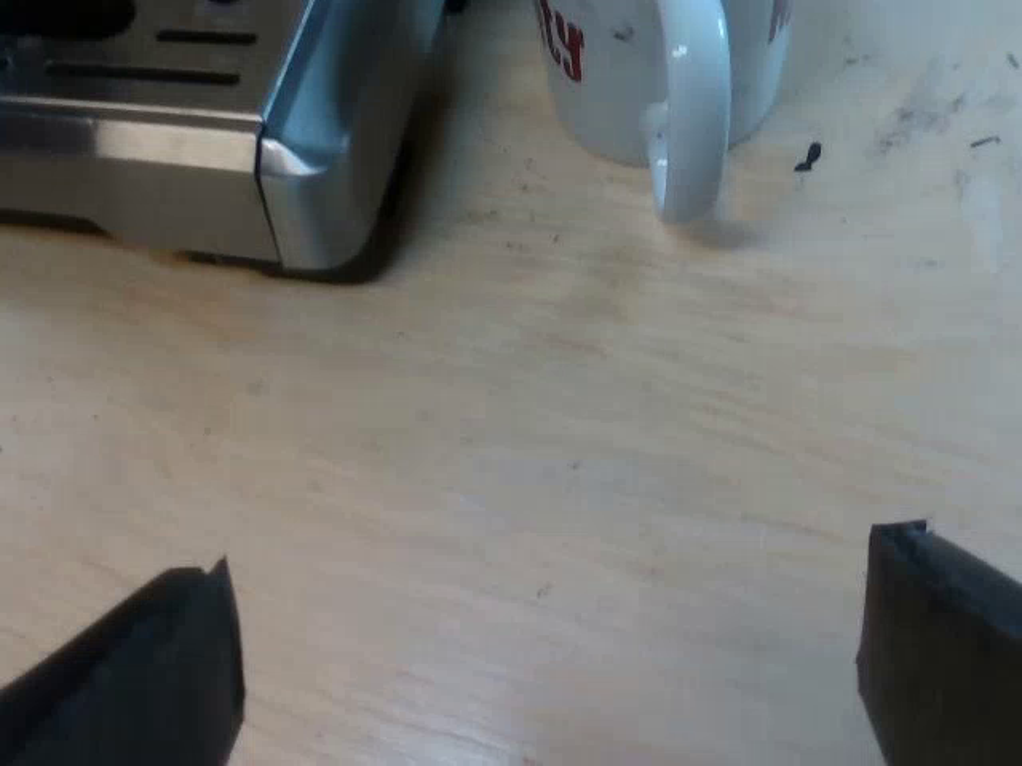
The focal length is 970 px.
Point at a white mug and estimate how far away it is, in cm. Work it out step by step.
Pixel: (650, 110)
Endpoints: (558, 111), (767, 111)
Span in pixels = 767 - 558 = 209 px
Physical span ≈ 7.0 cm
Distance from the camera = focal length * physical span / span in pixels = 970 * 7.0 / 209 = 32.5 cm
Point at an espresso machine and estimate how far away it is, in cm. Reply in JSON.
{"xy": [221, 128], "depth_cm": 28.9}
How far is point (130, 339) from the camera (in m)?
0.330
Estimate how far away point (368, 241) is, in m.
0.336
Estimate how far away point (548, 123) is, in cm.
34.9
